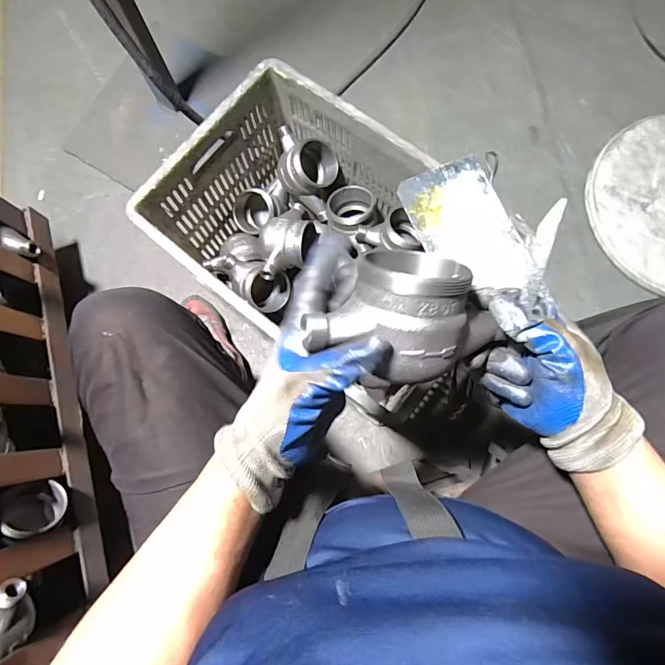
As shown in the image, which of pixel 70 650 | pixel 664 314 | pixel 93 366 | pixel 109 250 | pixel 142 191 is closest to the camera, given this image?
pixel 70 650

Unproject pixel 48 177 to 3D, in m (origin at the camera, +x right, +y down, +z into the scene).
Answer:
(-0.582, -0.318, 0.884)

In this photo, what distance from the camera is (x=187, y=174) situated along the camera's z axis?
630 mm

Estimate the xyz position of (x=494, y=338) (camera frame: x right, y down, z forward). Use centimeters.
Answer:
(12.4, 0.5, 33.0)

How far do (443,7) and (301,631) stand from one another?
1138 mm

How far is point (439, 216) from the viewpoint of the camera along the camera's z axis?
56.6 cm

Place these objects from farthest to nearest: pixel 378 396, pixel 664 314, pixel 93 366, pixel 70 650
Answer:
pixel 378 396 > pixel 664 314 > pixel 93 366 > pixel 70 650

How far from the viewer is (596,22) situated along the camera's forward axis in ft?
3.012

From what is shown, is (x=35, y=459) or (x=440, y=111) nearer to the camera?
(x=35, y=459)

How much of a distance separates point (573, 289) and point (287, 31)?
0.823 metres

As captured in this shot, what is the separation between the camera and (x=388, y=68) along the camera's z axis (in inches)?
35.07

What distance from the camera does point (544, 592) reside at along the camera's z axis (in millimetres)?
212

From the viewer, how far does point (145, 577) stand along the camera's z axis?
0.285m

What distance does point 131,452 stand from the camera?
1.161 ft

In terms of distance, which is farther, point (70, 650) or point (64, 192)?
point (64, 192)

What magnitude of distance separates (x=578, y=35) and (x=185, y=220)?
0.905m

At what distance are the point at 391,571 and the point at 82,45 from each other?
1.147 meters

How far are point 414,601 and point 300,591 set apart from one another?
5.6 cm

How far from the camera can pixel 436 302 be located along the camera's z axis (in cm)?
26.8

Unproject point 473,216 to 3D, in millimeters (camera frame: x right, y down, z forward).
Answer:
(182, -150, 558)

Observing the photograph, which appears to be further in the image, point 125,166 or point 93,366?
point 125,166

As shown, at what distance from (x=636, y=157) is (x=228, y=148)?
76.8cm

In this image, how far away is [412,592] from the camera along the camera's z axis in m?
0.215
